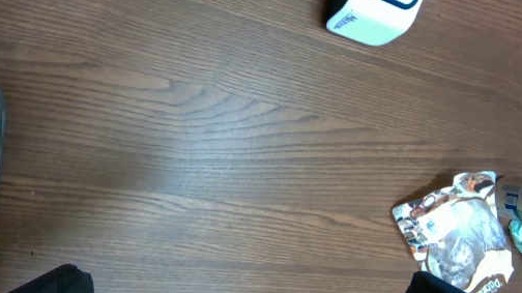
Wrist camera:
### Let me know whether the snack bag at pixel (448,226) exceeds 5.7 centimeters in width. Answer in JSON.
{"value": true}

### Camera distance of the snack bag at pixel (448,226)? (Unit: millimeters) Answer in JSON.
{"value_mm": 461}

